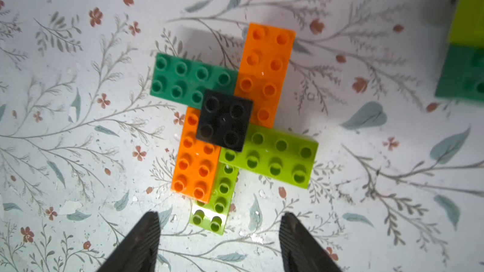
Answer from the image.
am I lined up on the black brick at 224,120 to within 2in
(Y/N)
Y

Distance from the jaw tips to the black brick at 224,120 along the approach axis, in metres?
approximately 0.049m

